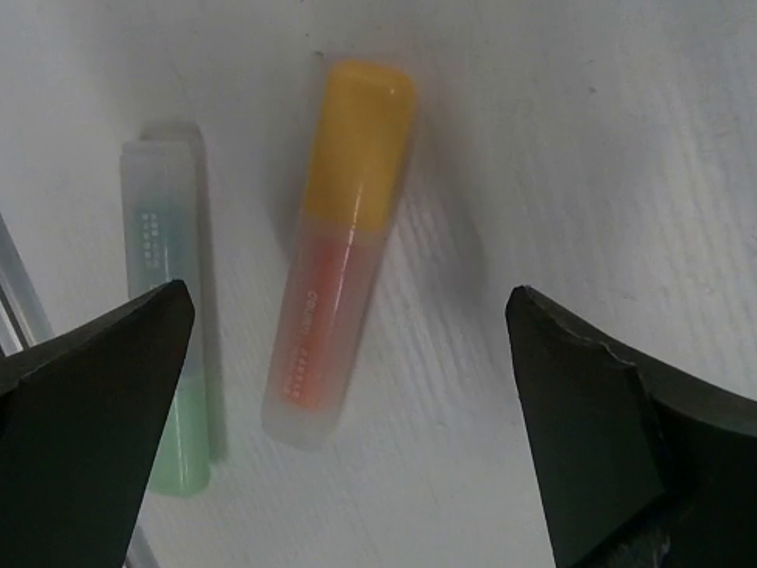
For 'the gripper does not have the pale green highlighter @ (x=184, y=437) on its ___ side' to be inaccurate in the camera view, which word goes in the blank, left or right? Answer: left
In a copy of this image mirrored left-to-right, is the orange highlighter @ (x=339, y=257) to the left or right of the pale green highlighter @ (x=184, y=437)? Answer: left
